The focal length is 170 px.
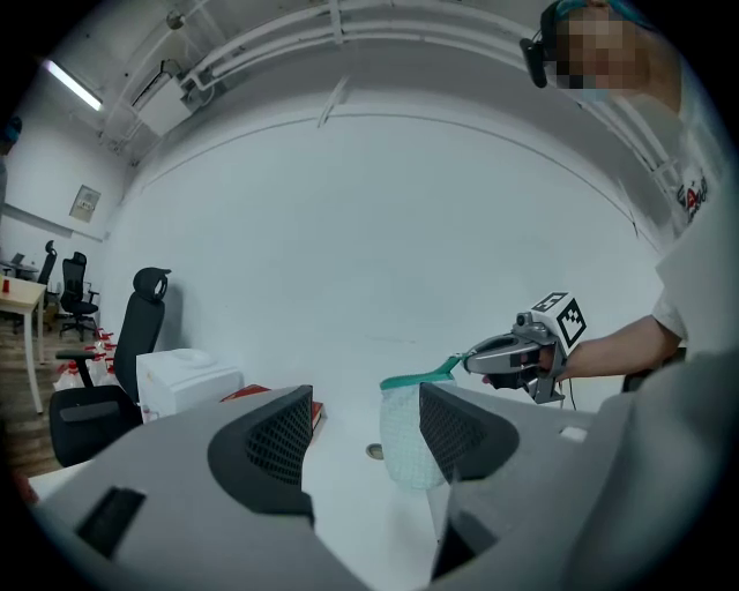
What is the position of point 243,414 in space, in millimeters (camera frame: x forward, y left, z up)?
(50, 48, -45)

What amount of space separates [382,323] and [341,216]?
1.383ft

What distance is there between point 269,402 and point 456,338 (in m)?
0.573

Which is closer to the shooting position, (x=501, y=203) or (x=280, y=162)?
(x=501, y=203)

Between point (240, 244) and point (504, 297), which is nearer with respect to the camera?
point (504, 297)

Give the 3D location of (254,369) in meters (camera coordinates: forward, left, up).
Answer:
(0.569, 0.437, -0.282)

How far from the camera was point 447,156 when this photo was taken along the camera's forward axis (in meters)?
0.618

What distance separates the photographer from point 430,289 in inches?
21.81

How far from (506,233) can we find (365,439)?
0.909 meters

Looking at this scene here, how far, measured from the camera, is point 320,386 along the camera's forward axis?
54.5cm

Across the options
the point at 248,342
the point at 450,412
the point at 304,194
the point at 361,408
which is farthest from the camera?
the point at 304,194

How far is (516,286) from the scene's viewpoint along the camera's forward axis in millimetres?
526

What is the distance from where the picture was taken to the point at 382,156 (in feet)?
2.109

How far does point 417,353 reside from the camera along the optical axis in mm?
532

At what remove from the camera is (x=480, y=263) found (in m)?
0.548

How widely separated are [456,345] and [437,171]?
69.0 centimetres

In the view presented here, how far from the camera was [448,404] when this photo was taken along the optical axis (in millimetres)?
65

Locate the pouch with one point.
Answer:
(407, 446)
